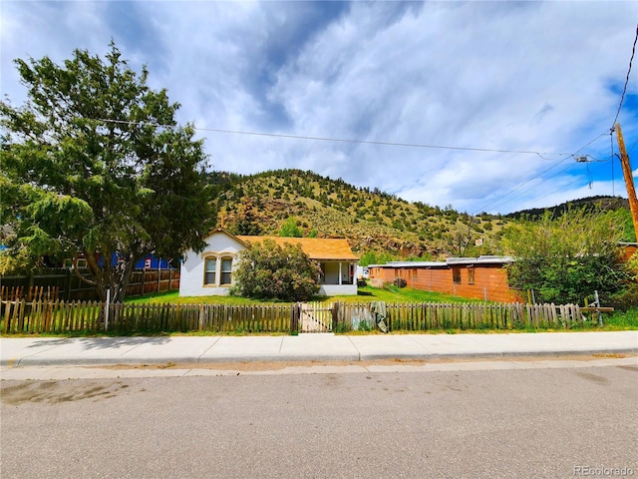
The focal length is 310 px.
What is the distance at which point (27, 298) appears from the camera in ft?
29.7

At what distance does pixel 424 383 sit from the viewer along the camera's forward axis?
5.51 metres

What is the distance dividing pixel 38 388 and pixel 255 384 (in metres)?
3.54

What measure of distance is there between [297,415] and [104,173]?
24.6 feet

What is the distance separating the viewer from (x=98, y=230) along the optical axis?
7.77 meters

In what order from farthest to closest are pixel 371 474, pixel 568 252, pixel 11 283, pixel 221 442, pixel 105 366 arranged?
pixel 568 252 → pixel 11 283 → pixel 105 366 → pixel 221 442 → pixel 371 474

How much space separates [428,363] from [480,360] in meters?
1.32

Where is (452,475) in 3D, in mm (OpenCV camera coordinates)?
(1231, 2180, 2896)

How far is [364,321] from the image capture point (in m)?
9.48

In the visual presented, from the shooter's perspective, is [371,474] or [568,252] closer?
[371,474]

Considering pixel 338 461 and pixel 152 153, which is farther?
pixel 152 153

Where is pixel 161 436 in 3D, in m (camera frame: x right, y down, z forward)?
(-1.80, 2.25, 3.58)

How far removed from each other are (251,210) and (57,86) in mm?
47218

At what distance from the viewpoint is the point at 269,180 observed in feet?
236

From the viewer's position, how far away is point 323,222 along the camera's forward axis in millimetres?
52906

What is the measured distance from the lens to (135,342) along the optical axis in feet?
25.7

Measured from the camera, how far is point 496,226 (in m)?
62.3

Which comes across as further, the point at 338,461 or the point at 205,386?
the point at 205,386

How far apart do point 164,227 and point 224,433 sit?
7.66 meters

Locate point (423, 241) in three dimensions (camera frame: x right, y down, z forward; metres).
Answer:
(17.47, 0.42, 52.53)

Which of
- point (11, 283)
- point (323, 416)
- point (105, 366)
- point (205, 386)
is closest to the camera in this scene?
point (323, 416)

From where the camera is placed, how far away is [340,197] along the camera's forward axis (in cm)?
6925

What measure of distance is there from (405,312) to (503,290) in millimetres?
10354
